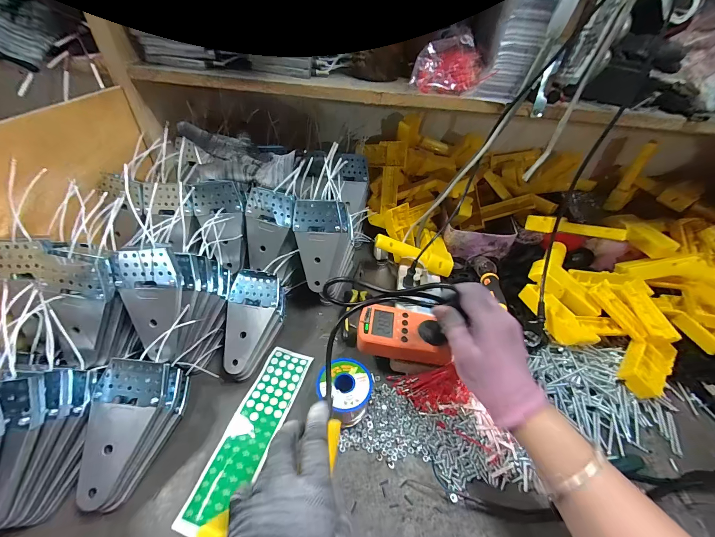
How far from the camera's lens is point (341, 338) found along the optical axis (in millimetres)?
474

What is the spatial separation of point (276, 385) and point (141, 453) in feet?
0.516

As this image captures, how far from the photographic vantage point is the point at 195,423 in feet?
1.261

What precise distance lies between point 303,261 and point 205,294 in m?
0.139

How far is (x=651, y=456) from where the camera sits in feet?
1.259

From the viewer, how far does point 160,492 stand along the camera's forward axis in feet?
1.087

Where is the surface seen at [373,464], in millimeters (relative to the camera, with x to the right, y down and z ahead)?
(19, 231, 357)

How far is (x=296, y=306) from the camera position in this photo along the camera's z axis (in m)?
0.528

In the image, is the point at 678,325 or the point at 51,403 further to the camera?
the point at 678,325

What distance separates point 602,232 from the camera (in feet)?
1.816

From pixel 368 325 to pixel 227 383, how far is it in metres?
0.210

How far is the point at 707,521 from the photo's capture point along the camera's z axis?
33.8 cm

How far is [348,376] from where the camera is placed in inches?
14.60

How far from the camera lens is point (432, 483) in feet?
1.139

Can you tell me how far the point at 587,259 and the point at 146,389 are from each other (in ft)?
2.511

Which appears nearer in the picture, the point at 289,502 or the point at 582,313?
the point at 289,502

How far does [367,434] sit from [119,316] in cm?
33.3

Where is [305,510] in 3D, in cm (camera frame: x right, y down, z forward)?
(-3.7, 17.3, 21.8)

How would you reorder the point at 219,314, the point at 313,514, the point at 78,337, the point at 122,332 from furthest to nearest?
the point at 219,314 > the point at 122,332 > the point at 78,337 > the point at 313,514

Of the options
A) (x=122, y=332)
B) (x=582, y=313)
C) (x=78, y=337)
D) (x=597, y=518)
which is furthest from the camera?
(x=582, y=313)

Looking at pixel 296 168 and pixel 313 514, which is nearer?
pixel 313 514

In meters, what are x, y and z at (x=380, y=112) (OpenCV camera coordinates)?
(0.052, -0.352, 0.684)

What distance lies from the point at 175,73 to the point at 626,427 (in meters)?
0.791
